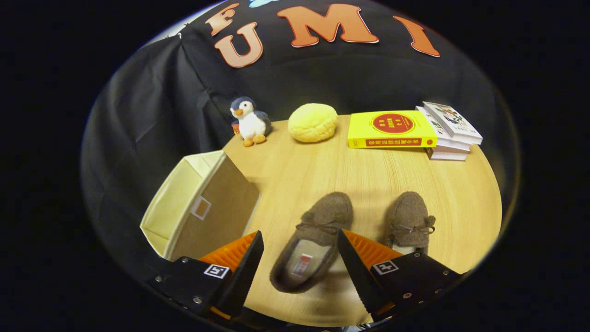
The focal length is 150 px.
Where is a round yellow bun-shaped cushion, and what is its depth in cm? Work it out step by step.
Position in the image: (312, 122)
Endpoints: (287, 123), (337, 123)
Size in the image = 337 − 287 = 50 px
Physical size ≈ 15.7 cm
Depth = focal length × physical size ÷ size in the image = 150 × 15.7 ÷ 50 = 47.1 cm
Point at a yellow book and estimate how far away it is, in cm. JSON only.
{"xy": [391, 129], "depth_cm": 35.2}
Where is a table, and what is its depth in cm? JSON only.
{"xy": [322, 170], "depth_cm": 39.6}
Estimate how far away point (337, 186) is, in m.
0.348
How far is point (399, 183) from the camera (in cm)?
29.4
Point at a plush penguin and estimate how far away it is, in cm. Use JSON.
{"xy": [249, 121], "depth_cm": 54.4}
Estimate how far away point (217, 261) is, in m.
0.077
